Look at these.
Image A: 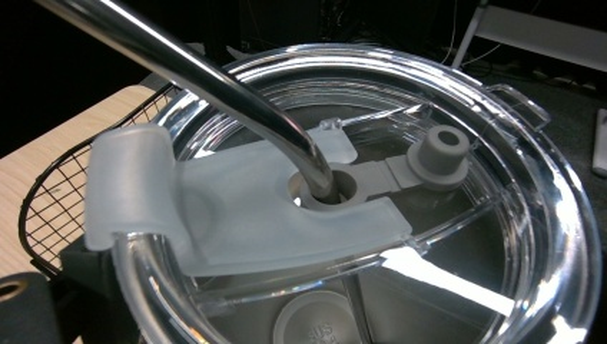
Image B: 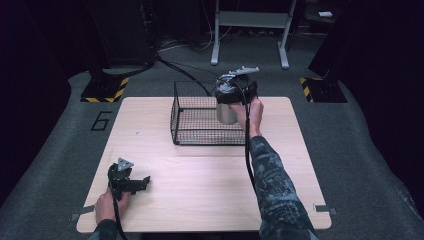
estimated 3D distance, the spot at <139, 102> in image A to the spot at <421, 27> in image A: 1.36 m
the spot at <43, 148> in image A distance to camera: 0.44 m
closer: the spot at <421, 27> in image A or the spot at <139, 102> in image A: The spot at <139, 102> in image A
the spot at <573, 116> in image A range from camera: 1.53 m
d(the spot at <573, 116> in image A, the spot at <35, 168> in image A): 2.05 m
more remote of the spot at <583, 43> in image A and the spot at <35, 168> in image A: The spot at <583, 43> in image A
